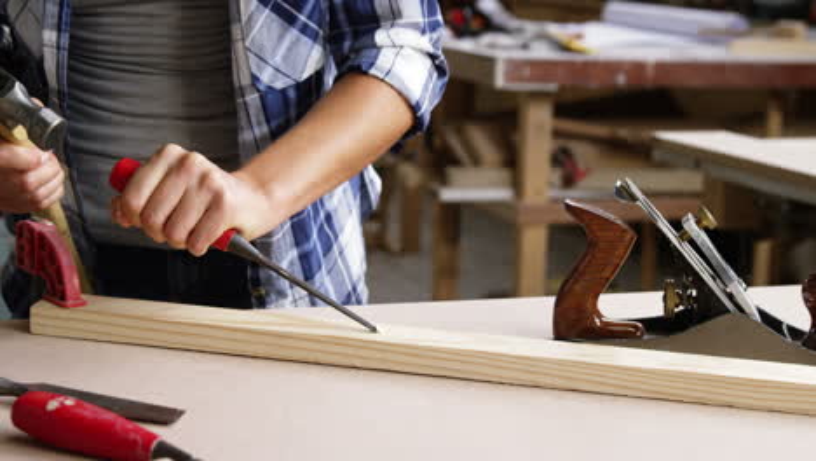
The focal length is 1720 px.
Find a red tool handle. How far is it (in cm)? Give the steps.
Position in the image: (126, 177)
Endpoints: (114, 166), (229, 243)
Apparent size = √((229 − 114)² + (243 − 166)²) = 138 px
Real size ≈ 11.1 cm
Distance from the camera = focal length × real size / apparent size = 1720 × 11.1 / 138 = 138.3 cm
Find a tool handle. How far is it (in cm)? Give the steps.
Position in the image: (593, 278)
Endpoints: (586, 337), (602, 210)
Apparent size = √((602 − 586)² + (337 − 210)²) = 128 px
Real size ≈ 10.9 cm
Distance from the camera = focal length × real size / apparent size = 1720 × 10.9 / 128 = 146.5 cm
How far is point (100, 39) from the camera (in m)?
1.61
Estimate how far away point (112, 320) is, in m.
1.43
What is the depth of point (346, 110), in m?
1.51
